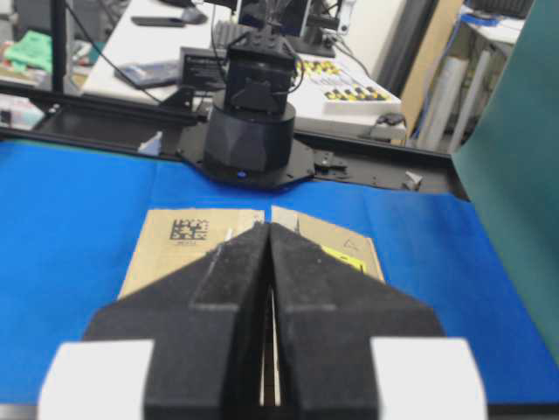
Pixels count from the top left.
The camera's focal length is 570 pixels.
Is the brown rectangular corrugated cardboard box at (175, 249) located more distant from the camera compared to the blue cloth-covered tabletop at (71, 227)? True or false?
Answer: false
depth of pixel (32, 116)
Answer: Somewhere near 101.7 cm.
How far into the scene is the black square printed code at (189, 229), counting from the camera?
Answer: Depth: 48.4 cm.
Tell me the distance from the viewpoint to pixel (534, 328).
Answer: The depth is 62.8 cm.
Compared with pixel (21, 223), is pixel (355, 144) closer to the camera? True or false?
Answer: false
